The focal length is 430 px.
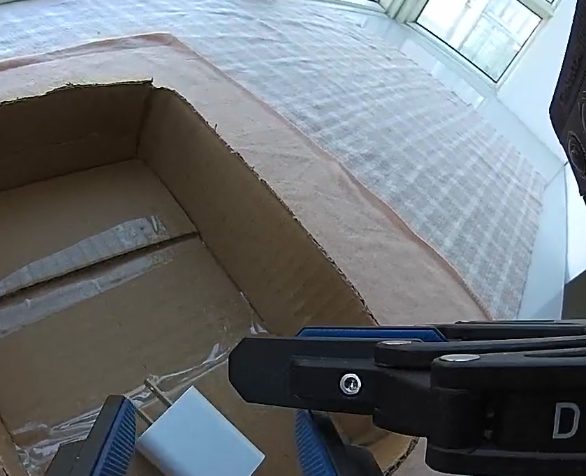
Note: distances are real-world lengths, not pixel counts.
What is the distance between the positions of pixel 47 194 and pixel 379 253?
0.855 ft

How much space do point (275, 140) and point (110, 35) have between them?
0.25 meters

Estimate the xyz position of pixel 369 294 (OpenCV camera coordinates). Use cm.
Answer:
(5.8, 4.1, 32.0)

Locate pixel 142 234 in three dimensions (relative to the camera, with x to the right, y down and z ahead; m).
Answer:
(-0.092, -0.003, 0.252)

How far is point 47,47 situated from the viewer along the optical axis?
0.37 meters

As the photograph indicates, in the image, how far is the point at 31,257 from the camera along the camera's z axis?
0.681ft

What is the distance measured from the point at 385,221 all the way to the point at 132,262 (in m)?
0.24

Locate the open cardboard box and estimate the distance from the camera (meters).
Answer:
(282, 215), 0.234 meters

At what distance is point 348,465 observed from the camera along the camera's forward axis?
84 mm

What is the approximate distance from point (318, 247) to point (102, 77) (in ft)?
0.94

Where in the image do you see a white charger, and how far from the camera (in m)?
(200,454), 0.158 m

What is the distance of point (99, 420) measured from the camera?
0.307ft

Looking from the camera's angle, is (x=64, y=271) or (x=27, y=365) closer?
(x=27, y=365)

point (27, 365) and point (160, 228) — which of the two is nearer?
point (27, 365)

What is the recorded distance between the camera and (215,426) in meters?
0.17

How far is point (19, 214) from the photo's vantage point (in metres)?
0.22

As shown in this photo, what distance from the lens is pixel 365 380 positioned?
3.40 inches

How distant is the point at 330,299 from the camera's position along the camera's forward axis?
0.22 meters

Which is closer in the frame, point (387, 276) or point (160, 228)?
point (160, 228)
